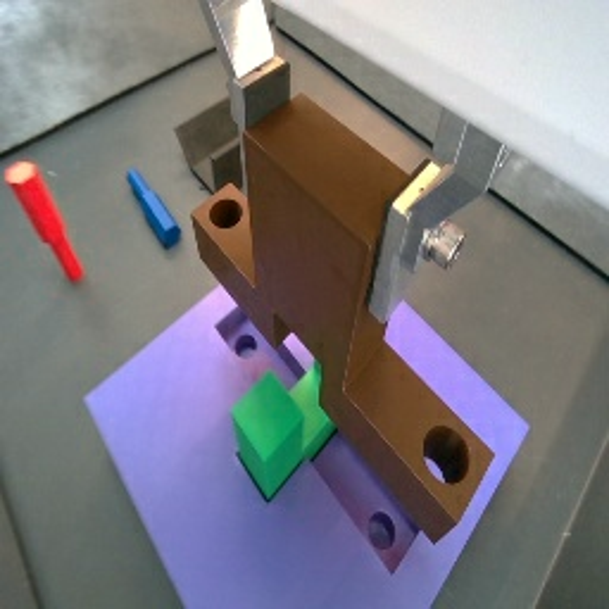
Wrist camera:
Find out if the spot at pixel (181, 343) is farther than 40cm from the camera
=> no
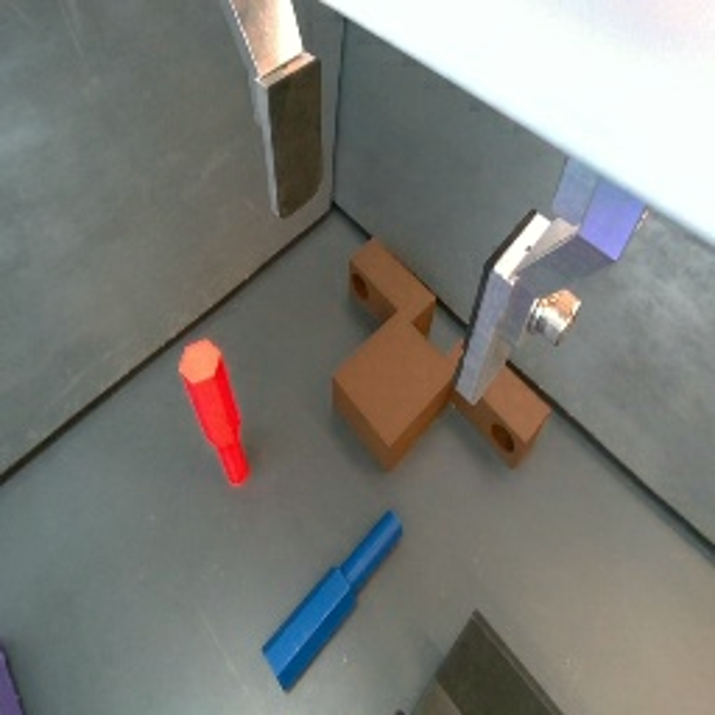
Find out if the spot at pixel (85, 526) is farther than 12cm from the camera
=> yes
